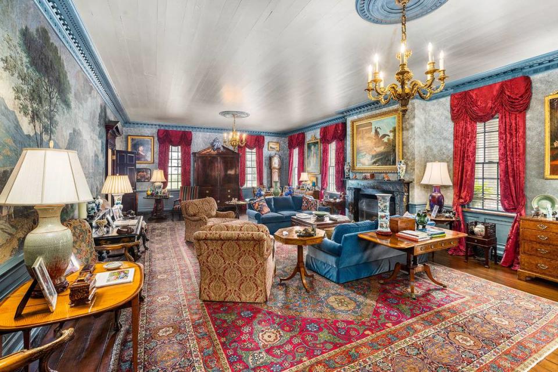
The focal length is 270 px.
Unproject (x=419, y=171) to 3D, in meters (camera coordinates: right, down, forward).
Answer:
(3.02, -0.31, 5.85)

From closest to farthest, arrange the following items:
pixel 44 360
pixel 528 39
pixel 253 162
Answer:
1. pixel 44 360
2. pixel 528 39
3. pixel 253 162

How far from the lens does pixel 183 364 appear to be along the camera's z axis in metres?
2.14

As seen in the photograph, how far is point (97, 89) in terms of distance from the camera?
4887 mm

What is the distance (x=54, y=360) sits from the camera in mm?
2168

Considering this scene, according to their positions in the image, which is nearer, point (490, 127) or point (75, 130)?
point (75, 130)

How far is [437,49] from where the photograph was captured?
12.2 feet

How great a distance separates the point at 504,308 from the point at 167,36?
5.07 metres

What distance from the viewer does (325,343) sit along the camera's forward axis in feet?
7.82

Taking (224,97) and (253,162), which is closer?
(224,97)

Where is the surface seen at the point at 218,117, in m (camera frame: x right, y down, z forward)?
(-1.90, -2.14, 8.49)

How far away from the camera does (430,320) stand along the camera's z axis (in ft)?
9.03

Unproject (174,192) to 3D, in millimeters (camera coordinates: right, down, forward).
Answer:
(-3890, 260, 10141)

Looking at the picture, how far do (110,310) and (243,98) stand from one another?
542 cm

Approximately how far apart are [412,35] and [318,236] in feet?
9.11

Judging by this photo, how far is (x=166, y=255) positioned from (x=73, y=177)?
11.7 feet

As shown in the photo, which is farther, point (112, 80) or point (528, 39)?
point (112, 80)

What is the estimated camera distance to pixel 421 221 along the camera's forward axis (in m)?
3.65

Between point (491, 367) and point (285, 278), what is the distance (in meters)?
2.18

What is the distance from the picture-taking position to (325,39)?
3486 millimetres

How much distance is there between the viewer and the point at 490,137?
16.3 ft

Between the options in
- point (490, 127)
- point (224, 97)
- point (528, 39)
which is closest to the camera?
point (528, 39)

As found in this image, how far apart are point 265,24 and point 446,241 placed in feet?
11.3
